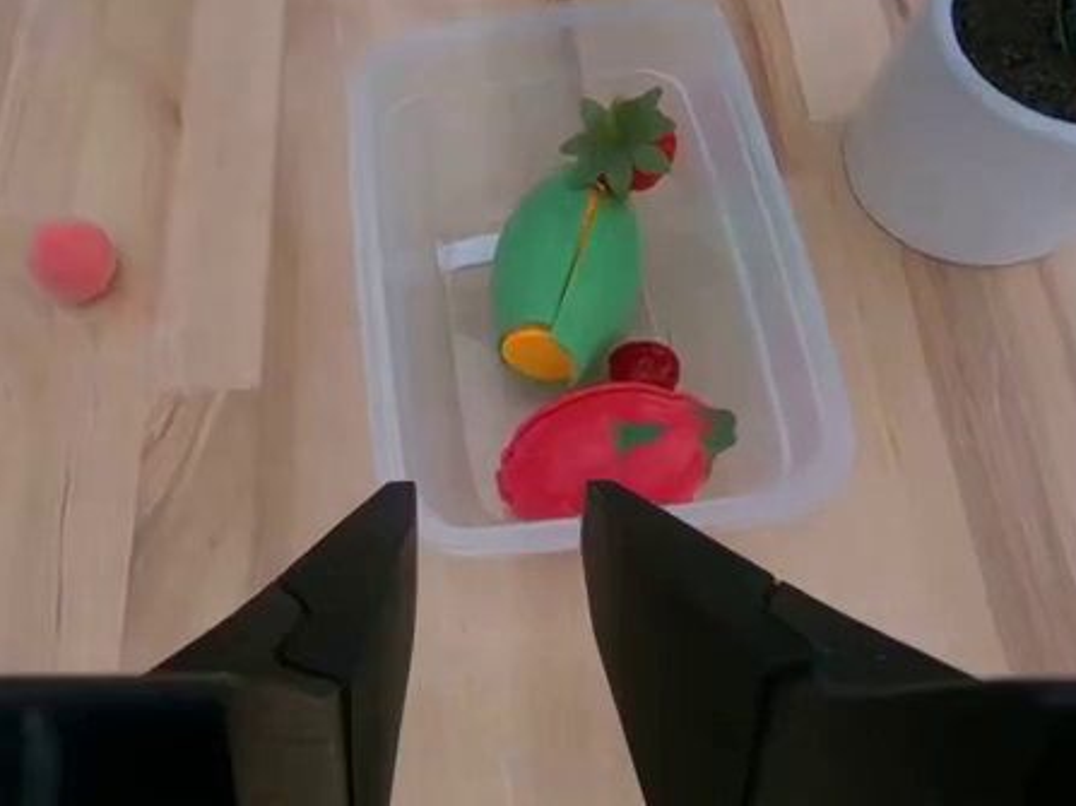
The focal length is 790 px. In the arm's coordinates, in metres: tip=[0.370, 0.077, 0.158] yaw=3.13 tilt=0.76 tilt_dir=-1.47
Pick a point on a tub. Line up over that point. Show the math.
Tub: at (398, 277)
Spot straight below the gripper: (525, 625)
Error right in the picture ≈ -0.033 m
Error up in the picture ≈ 0.092 m
Picture right, in the arm's axes = (cos(yaw), sin(yaw)) = (cos(3.13), sin(3.13)) = (-1.000, 0.012)
Picture up, in the arm's axes = (-sin(yaw), cos(yaw)) = (-0.012, -1.000)
Move = error right × picture right + error up × picture up = -0.033 × (-1.000, 0.012) + 0.092 × (-0.012, -1.000) = (0.032, -0.092) m
New position = tip + move = (0.370, 0.077) + (0.032, -0.092) = (0.402, -0.015) m
Distance to move = √(0.032² + (-0.092)²) = 0.097 m
Lined up before moving (within 0.02 m)? 0.097 ≥ 0.02, so no
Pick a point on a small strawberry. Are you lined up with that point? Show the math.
Small strawberry: at (629, 138)
Spot straight below the gripper: (525, 625)
Error right in the picture ≈ 0.042 m
Error up in the picture ≈ 0.153 m
Picture right, in the arm's axes = (cos(yaw), sin(yaw)) = (cos(3.13), sin(3.13)) = (-1.000, 0.012)
Picture up, in the arm's axes = (-sin(yaw), cos(yaw)) = (-0.012, -1.000)
Move = error right × picture right + error up × picture up = 0.042 × (-1.000, 0.012) + 0.153 × (-0.012, -1.000) = (-0.044, -0.152) m
New position = tip + move = (0.370, 0.077) + (-0.044, -0.152) = (0.326, -0.075) m
Distance to move = √((-0.044)² + (-0.152)²) = 0.158 m
Lined up (within 0.02 m)? 0.158 ≥ 0.02, so no
